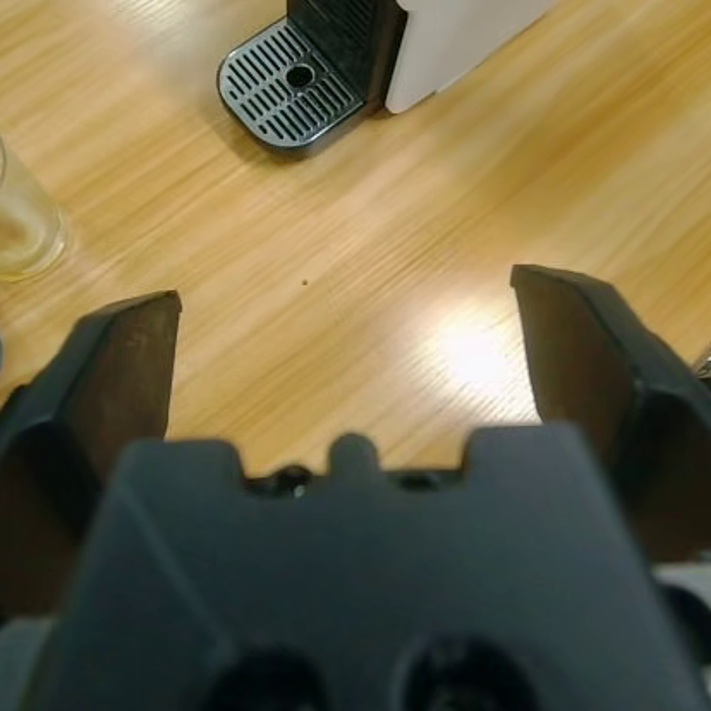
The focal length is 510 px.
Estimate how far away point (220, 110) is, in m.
0.36
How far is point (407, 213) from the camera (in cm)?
35.6
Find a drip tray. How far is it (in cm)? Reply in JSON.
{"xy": [282, 88], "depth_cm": 34.1}
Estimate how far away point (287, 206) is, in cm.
35.0
